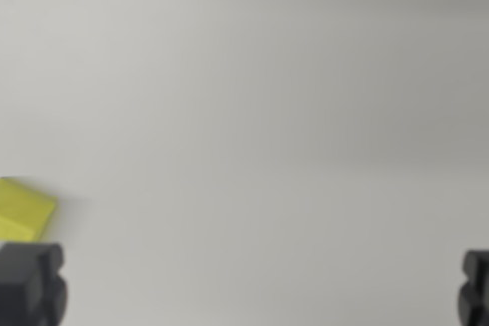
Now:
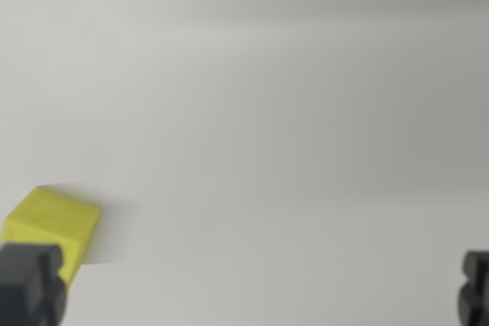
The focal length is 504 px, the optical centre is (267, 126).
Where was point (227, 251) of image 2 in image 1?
[168, 247]
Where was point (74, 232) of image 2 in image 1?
[30, 221]
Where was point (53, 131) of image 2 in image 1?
[19, 129]
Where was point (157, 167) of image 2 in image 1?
[110, 168]
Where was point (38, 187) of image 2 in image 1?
[1, 178]
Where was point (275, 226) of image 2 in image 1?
[213, 229]
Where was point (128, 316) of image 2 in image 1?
[74, 299]
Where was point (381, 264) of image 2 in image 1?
[304, 269]
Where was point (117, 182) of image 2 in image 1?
[73, 179]
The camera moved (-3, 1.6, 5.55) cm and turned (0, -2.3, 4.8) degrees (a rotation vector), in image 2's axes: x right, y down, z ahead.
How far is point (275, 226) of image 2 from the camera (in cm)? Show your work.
Same point in image 1: (213, 229)
Lens distortion: small
Without the rotation = (213, 229) rotated by (0, 2.3, -4.8) degrees = (242, 232)
Disparity in x = 242 - 275 = -33 px
Pixels from centre = 242 - 267 = -25 px
Depth = (focal length * move right - pixels from centre * move ahead) / disparity = (504 * (-3) - (-25) * 5.55) / (-33) = (-1512 - (-138.75)) / (-33) = -1373.25 / (-33) = 41.6 cm
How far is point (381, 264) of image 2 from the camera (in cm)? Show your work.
Same point in image 1: (304, 269)
Lens distortion: small
Without the rotation = (304, 269) rotated by (0, 2.3, -4.8) degrees = (336, 265)
Disparity in x = 336 - 381 = -45 px
Pixels from centre = 336 - 267 = 69 px
Depth = (focal length * move right - pixels from centre * move ahead) / disparity = (504 * (-3) - 69 * 5.55) / (-45) = (-1512 - 382.95) / (-45) = -1894.95 / (-45) = 42.1 cm
